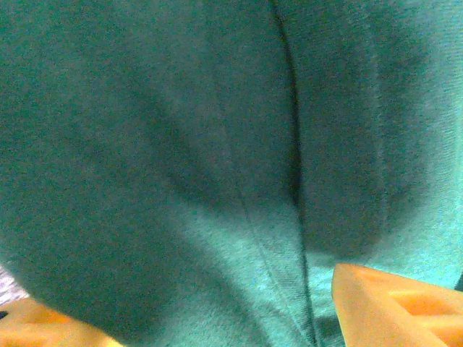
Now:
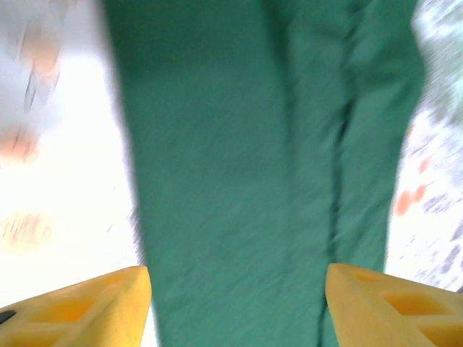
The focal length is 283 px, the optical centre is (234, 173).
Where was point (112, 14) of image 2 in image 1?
out of view
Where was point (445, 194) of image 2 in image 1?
out of view
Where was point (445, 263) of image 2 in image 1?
out of view
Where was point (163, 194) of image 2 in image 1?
out of view
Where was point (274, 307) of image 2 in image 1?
out of view
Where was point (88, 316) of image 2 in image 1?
on the gripper
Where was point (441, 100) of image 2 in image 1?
out of view
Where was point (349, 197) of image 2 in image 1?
out of view
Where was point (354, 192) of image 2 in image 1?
out of view
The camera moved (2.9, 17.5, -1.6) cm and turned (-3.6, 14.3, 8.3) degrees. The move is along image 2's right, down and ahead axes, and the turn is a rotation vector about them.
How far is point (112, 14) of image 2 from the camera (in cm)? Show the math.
Same point in image 1: out of view, so can't triangulate
Depth by eye ≈ 12.9 cm
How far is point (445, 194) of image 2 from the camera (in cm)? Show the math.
Same point in image 1: out of view, so can't triangulate
Depth by eye ≈ 41.3 cm
